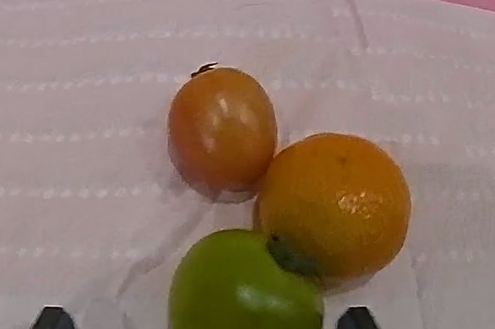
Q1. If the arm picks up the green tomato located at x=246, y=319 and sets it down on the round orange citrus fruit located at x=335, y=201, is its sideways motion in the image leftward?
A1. No.

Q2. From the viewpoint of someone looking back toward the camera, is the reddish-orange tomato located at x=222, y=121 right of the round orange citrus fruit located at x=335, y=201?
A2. Yes.

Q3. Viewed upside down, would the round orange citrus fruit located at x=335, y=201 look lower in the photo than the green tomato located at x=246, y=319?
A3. Yes.

